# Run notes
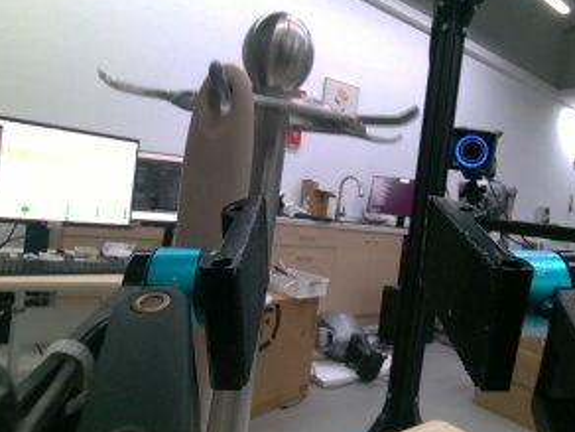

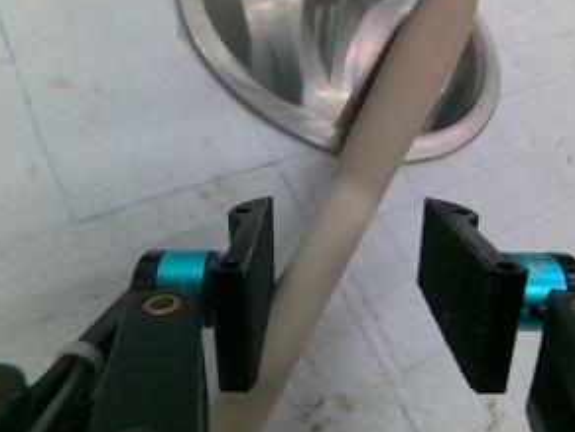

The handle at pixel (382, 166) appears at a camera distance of 0.12 meters.
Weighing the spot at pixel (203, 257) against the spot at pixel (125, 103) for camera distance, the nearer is the spot at pixel (203, 257).
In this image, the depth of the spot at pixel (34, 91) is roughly 0.13 meters.
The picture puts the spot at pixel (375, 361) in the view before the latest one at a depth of 2.41 meters.
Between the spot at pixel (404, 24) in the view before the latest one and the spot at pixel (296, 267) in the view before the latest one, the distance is 2.49 meters.
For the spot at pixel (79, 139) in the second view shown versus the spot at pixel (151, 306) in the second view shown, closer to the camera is the spot at pixel (151, 306) in the second view shown.
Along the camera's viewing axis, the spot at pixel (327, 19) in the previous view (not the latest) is 3.49 meters out.
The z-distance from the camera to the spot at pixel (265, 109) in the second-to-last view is 0.18 meters.
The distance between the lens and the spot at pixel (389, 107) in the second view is 0.13 meters.
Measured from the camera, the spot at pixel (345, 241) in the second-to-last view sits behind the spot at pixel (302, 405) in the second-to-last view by 1.30 meters.
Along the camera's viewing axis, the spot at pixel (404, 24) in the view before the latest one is 3.89 meters out.
